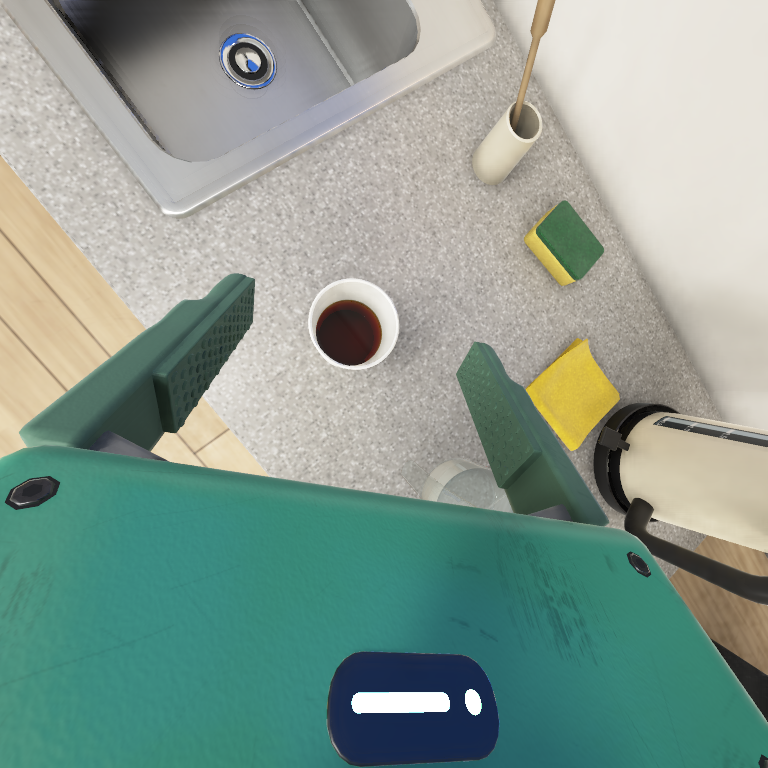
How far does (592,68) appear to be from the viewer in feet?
1.23

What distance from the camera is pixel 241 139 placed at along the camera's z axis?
500mm

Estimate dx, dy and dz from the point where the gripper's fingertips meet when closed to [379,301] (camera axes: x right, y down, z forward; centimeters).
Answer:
(0.3, -5.7, 15.3)

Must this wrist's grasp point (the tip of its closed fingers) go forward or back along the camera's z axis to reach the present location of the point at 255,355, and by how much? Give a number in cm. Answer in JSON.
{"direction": "forward", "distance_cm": 20.5}

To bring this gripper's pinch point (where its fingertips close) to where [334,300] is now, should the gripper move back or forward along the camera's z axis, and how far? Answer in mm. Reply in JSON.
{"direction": "forward", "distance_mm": 168}

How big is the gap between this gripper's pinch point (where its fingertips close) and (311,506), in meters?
0.11

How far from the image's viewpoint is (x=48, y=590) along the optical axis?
0.098ft

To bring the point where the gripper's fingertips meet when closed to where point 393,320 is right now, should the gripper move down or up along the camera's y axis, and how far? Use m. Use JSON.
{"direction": "up", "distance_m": 0.037}

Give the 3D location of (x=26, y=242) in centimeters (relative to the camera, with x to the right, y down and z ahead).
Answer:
(-124.7, -49.4, 103.5)

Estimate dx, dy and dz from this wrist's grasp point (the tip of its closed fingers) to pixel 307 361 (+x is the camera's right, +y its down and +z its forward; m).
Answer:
(-0.085, -0.002, 0.218)

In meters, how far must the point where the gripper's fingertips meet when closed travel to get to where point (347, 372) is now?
0.23

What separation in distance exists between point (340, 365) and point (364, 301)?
0.09 meters

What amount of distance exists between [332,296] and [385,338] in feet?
0.22

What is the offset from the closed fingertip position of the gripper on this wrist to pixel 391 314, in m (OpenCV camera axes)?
(0.015, -0.043, 0.145)

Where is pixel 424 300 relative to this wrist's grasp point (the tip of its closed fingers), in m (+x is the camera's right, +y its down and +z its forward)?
(0.062, -0.086, 0.250)

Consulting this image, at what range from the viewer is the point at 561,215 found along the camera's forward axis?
0.40 m

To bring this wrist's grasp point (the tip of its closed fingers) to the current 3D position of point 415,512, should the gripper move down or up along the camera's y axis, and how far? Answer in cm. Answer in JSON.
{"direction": "down", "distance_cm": 4.6}

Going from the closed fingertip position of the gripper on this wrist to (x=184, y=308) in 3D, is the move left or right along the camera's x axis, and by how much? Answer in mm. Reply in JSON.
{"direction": "left", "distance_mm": 55}

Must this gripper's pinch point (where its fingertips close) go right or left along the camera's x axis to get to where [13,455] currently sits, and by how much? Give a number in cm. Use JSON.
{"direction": "left", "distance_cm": 4.0}

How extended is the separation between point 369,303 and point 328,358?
3.42 inches
